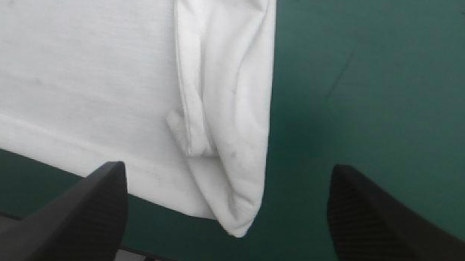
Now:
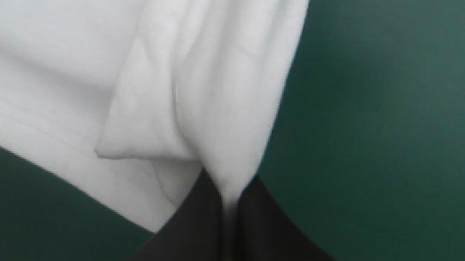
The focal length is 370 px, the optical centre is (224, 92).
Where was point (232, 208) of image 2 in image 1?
on the gripper
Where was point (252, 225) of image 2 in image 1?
on the gripper
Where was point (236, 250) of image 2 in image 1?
on the gripper
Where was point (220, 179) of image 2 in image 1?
moved
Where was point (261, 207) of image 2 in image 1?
on the gripper
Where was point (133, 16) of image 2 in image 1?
out of view
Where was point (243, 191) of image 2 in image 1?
on the gripper
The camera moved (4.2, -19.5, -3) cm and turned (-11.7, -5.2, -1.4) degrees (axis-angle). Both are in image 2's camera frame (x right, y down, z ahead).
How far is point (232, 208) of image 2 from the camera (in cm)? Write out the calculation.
In image 1: it moves with the camera, so can't triangulate
Depth by eye: about 10.0 cm
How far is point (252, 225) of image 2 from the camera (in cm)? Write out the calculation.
In image 1: it moves with the camera, so can't triangulate
Depth by eye: about 8.3 cm
